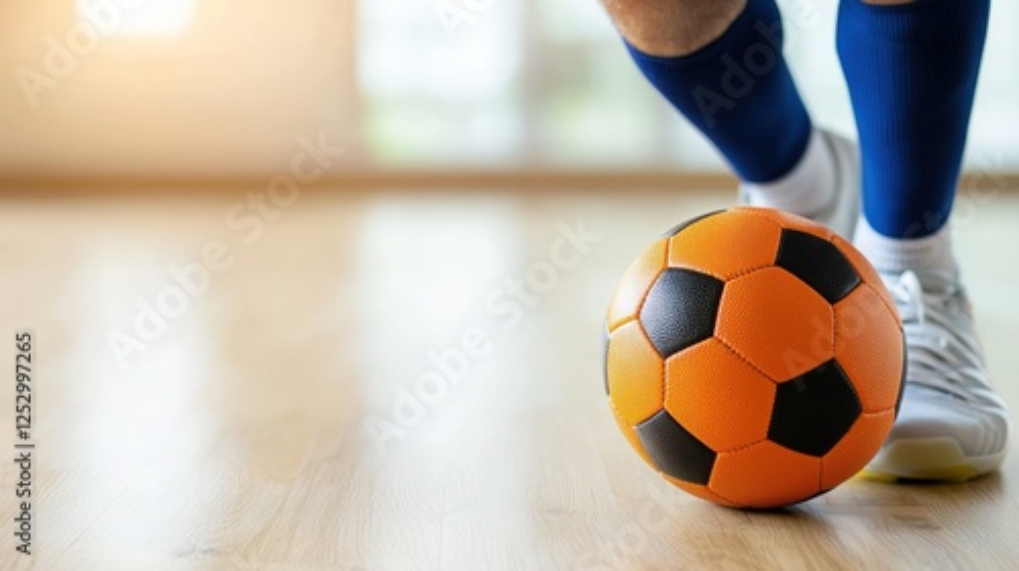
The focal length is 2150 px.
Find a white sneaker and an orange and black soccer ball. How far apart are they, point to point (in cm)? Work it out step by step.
White sneaker: pixel (942, 388), depth ≈ 164.3 cm
Orange and black soccer ball: pixel (755, 357), depth ≈ 145.2 cm
Difference in the image plane ≈ 16.8 cm
Depth difference = 164.3 - 145.2 = 19.1 cm
Straight-line distance = √(difference in the image plane² + depth difference²) = √(16.8² + 19.1²) = 25.4 cm
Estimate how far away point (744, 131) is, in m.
1.814
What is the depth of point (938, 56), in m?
1.595
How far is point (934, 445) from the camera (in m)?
1.590
